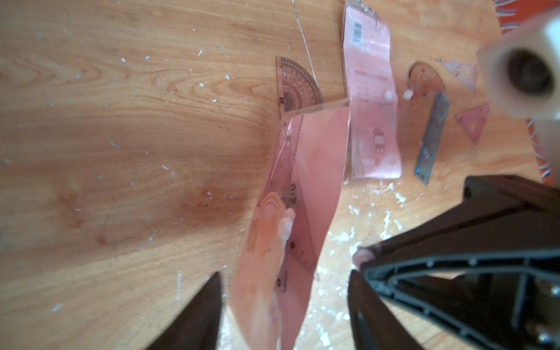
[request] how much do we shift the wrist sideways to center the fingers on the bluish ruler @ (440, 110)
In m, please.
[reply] right 0.264 metres
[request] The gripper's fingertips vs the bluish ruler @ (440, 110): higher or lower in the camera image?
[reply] lower
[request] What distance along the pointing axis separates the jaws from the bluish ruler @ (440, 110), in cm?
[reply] ~27.3 centimetres
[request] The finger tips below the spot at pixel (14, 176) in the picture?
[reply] yes
